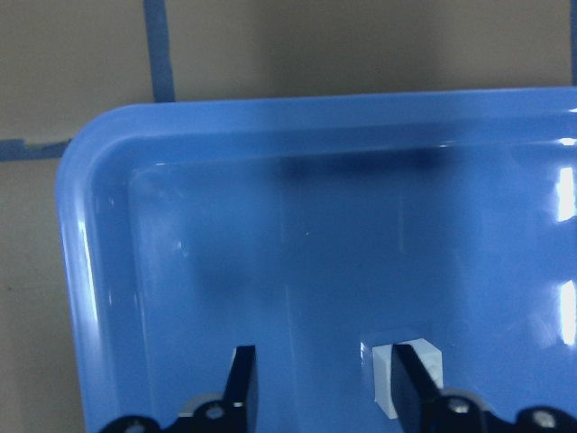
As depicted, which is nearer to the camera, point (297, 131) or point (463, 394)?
point (463, 394)

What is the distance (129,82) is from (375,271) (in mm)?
152

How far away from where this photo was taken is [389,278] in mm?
227

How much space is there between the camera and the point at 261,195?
0.21 metres

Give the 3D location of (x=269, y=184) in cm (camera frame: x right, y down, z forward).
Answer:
(-1.1, -1.7, 20.6)

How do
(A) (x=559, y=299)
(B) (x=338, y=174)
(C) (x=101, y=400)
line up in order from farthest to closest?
(A) (x=559, y=299), (B) (x=338, y=174), (C) (x=101, y=400)

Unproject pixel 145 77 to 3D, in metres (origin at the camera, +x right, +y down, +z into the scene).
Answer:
(-0.065, -0.063, 0.188)

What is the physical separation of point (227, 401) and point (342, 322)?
12.0 centimetres

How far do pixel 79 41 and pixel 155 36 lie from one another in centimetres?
3.2

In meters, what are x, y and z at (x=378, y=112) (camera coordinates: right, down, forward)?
(0.039, -0.048, 0.188)

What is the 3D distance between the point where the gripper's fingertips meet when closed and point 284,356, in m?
0.06

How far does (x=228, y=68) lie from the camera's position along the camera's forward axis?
195 millimetres

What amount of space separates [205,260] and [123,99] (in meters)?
0.08

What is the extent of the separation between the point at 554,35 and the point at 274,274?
20.4cm

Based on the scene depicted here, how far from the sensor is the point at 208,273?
0.20 m

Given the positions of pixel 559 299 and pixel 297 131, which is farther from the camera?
pixel 559 299

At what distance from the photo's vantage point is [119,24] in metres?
0.18

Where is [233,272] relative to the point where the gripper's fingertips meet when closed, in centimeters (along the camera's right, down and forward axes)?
(-4.1, -3.0, 4.7)

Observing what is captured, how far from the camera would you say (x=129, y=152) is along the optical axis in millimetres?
182

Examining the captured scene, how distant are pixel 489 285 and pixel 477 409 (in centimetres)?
14.9

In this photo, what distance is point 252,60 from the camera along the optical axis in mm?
198

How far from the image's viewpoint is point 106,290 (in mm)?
177

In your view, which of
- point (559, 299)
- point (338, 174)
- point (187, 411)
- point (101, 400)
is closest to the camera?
point (187, 411)

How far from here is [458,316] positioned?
0.24m

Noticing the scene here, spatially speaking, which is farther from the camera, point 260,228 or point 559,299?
point 559,299

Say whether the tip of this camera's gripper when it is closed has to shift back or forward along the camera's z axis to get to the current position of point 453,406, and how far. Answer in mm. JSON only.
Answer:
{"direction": "back", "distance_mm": 54}

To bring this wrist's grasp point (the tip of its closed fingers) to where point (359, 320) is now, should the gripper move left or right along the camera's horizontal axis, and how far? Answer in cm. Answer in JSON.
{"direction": "right", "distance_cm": 2.4}
